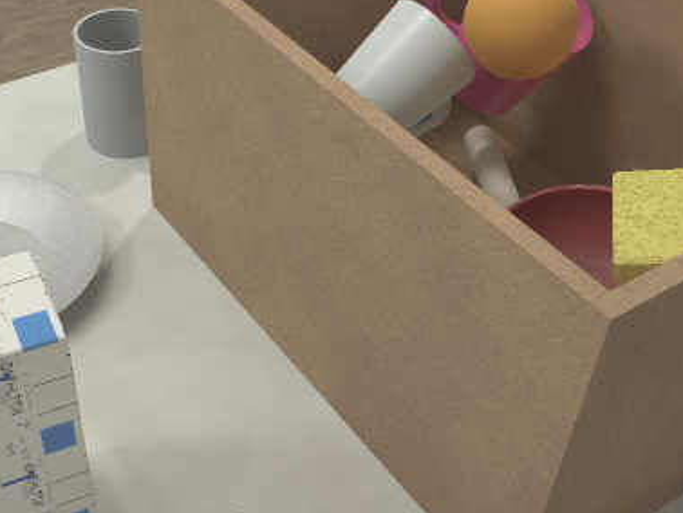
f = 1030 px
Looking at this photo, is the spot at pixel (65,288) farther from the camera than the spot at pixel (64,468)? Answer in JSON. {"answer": true}
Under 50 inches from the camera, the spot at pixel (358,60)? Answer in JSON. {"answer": true}
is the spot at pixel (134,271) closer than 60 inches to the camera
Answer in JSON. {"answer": true}
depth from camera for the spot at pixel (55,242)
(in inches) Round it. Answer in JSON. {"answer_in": 29}
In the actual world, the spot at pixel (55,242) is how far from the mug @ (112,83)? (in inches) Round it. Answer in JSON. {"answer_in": 5}
